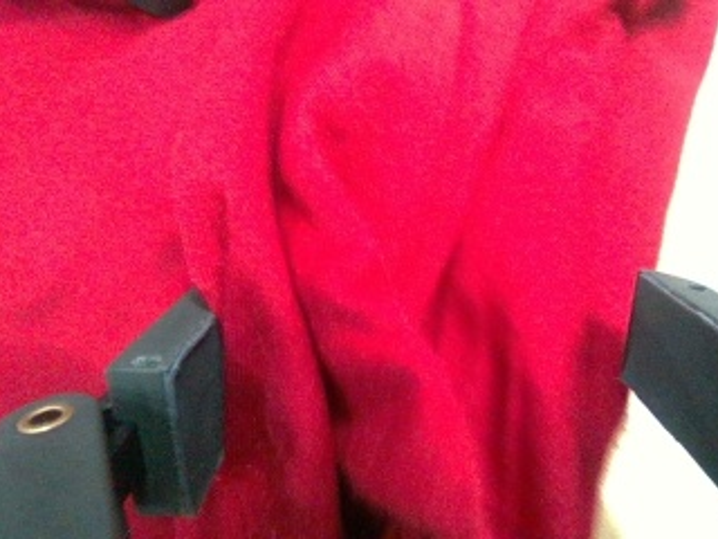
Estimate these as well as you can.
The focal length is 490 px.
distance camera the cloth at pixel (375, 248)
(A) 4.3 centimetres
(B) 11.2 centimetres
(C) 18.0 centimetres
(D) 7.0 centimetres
(B) 11.2 centimetres

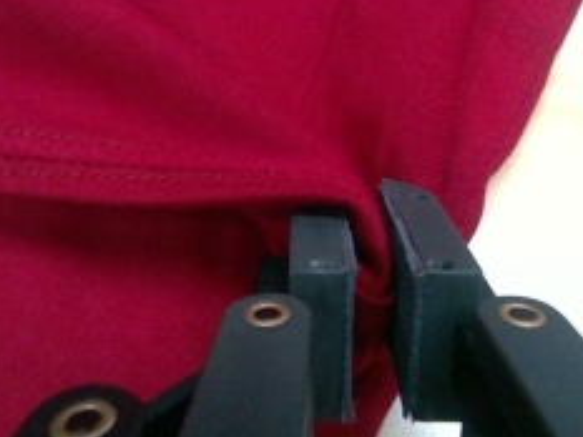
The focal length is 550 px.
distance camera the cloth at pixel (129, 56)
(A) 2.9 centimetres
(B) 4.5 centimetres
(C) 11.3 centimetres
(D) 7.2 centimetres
(C) 11.3 centimetres

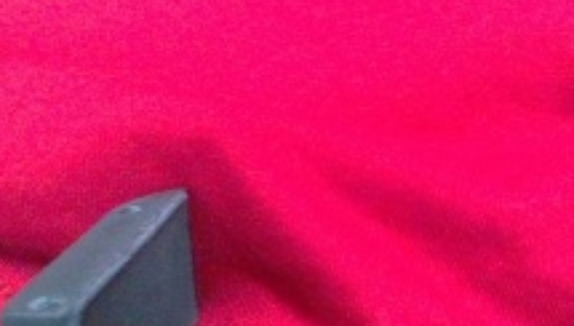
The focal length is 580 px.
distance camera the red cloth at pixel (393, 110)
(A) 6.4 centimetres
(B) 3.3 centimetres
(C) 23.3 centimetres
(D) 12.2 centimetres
(D) 12.2 centimetres

